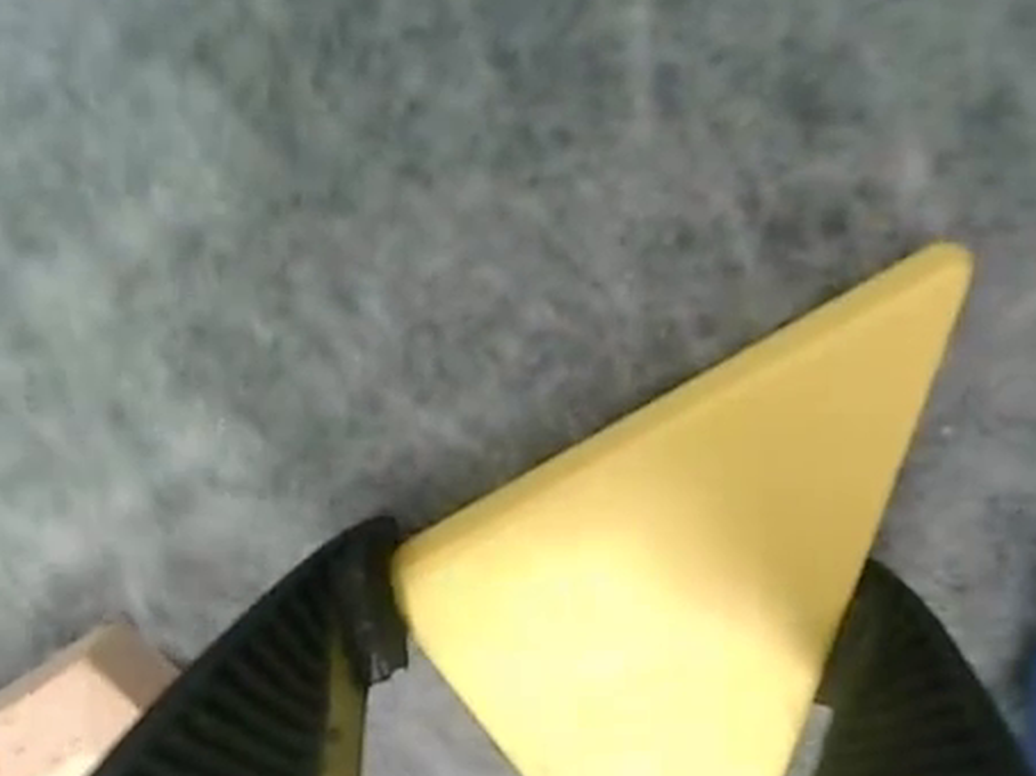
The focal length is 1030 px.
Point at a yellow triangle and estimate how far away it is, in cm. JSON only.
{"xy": [628, 610], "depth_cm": 11.2}
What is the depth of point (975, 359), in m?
0.105
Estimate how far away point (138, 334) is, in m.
0.113
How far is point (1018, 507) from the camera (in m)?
0.112
